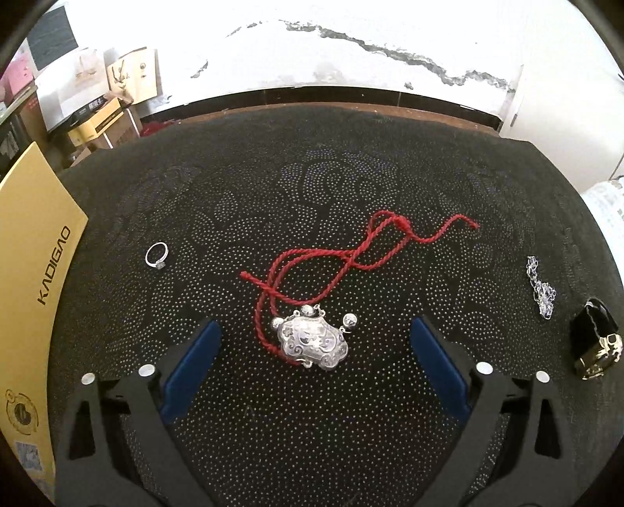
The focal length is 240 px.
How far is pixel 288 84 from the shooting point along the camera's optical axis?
111.3 cm

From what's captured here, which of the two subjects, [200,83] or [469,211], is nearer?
[469,211]

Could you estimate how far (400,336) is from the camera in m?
0.11

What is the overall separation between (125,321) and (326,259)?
134 millimetres

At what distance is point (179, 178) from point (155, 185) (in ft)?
0.09

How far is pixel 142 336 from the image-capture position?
0.357ft

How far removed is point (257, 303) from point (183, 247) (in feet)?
0.22

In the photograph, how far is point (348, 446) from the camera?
8.2 cm

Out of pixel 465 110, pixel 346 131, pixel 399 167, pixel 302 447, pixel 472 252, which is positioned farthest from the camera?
pixel 465 110

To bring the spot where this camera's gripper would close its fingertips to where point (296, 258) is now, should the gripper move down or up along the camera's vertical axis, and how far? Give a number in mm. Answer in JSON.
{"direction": "up", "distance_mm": 32}

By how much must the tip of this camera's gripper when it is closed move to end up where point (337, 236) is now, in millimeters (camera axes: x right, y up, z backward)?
(15, 44, -13)

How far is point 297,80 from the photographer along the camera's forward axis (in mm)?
1092

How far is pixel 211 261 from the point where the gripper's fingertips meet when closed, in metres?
0.07

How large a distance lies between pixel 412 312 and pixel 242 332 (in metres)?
0.09

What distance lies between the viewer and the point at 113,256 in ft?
0.46

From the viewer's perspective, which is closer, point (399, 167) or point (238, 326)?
point (238, 326)

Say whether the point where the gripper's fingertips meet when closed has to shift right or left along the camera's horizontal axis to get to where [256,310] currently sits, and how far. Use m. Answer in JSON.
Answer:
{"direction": "left", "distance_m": 0.028}

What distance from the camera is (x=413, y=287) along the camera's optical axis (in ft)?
0.41

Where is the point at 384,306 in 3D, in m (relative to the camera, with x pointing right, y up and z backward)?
(0.038, -0.028, -0.120)

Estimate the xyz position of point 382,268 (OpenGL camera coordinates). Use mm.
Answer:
(39, -9, -132)

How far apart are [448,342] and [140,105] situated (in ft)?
6.05

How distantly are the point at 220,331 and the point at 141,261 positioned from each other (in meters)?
0.08

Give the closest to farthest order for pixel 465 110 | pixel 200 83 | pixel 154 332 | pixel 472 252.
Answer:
pixel 154 332, pixel 472 252, pixel 200 83, pixel 465 110

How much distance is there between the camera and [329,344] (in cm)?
10.2

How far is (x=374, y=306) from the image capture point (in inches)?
4.73

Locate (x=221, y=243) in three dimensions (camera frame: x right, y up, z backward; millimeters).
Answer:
(-57, 6, -142)

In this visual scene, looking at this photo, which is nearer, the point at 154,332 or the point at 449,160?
the point at 154,332
